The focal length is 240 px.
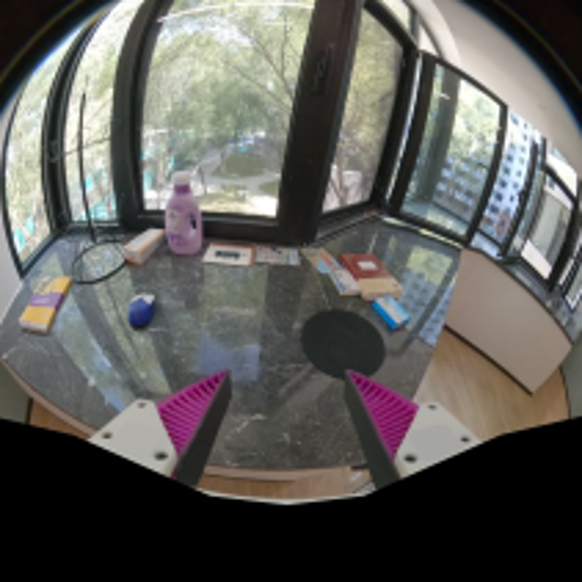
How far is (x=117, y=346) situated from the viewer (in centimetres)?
44.3

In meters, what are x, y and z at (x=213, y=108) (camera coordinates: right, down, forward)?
(-0.244, -0.577, 0.571)

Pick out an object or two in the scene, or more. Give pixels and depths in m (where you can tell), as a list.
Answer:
- glass table [255,365]
- tan box [379,288]: 0.720 m
- dark disc [340,340]: 0.581 m
- pink bottle [183,216]: 0.660 m
- mouse [142,310]: 0.497 m

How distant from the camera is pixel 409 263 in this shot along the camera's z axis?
3.130ft

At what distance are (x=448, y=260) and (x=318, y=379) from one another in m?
1.03

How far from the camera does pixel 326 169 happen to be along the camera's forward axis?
0.71 meters

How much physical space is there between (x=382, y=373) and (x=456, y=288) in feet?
5.64

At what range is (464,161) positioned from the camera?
3.199 ft

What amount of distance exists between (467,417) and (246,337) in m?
1.81

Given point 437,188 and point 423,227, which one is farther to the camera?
point 423,227

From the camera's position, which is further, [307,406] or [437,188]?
[437,188]

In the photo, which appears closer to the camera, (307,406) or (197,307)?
(307,406)

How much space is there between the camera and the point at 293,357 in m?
0.52

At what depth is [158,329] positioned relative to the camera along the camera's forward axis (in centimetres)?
50.9

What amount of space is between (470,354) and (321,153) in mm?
2195

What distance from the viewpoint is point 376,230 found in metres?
1.16

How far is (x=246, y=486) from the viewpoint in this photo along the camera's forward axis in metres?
0.85

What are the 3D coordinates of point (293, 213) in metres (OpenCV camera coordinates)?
(0.010, -0.261, 0.789)
